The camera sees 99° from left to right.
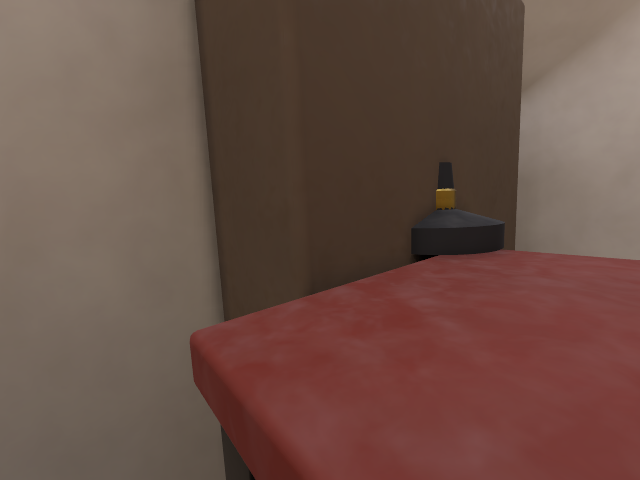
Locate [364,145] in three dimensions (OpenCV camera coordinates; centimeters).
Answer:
(6.9, -14.6, 41.8)

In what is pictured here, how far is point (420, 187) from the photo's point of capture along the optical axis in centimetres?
53.0

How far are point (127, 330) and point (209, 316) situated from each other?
14.3cm

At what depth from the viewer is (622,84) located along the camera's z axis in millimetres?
948

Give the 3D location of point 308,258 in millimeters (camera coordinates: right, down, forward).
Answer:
(-15, 25, 363)

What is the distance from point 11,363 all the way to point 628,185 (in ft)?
5.54

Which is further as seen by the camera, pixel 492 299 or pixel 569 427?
pixel 492 299

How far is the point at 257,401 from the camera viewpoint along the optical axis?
0.466 feet

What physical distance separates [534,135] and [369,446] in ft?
4.79

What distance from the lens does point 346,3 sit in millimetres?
376

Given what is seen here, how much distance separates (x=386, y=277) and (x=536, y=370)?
0.21 metres

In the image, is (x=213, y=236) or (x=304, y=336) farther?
(x=213, y=236)

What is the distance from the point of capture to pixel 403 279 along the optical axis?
0.35 m

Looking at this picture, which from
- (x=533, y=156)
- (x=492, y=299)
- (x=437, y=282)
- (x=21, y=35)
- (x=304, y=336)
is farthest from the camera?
(x=533, y=156)

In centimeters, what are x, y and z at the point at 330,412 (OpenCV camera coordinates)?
(0.5, 8.3, 13.1)

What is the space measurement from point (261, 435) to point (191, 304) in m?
0.49

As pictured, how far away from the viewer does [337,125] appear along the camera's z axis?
0.38 meters

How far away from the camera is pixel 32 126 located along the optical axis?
1.301ft

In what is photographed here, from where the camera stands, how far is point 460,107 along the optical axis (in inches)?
24.36

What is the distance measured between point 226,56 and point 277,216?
0.29 meters

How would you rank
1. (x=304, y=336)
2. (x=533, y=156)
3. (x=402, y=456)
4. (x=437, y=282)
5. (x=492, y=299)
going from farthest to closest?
(x=533, y=156)
(x=437, y=282)
(x=492, y=299)
(x=304, y=336)
(x=402, y=456)

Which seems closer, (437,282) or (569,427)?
(569,427)

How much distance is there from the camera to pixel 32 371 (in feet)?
1.35
